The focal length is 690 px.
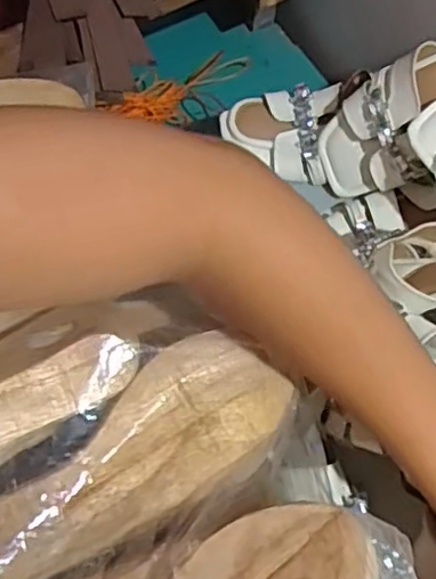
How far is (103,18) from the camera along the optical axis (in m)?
0.64

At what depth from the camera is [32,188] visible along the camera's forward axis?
0.23 metres

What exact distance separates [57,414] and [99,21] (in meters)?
0.44

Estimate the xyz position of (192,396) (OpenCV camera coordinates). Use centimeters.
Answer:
(-1.3, 5.5, 36.2)

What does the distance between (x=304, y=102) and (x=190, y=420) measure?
41.1 centimetres

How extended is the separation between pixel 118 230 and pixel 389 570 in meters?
0.18

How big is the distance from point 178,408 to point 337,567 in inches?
4.42

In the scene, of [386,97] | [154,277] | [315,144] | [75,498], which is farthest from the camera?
[315,144]

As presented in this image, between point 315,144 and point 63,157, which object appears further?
point 315,144

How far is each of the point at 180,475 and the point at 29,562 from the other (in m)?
0.08

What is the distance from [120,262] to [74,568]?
0.17m

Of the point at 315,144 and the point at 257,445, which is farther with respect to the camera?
the point at 315,144

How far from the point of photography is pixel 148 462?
13.59 inches

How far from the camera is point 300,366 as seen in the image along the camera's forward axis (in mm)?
342

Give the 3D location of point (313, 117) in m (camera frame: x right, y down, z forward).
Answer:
(0.092, -0.167, 0.661)

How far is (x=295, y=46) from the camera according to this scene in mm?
921

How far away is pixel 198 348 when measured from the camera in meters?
0.37

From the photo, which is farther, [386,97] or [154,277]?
[386,97]

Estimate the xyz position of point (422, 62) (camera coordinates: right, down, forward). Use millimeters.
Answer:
(176, -196, 582)

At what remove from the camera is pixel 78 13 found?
2.089ft

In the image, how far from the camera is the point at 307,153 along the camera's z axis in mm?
654

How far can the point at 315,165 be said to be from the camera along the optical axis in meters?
0.65

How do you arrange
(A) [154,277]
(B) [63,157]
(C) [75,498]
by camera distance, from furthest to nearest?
(C) [75,498] > (A) [154,277] > (B) [63,157]
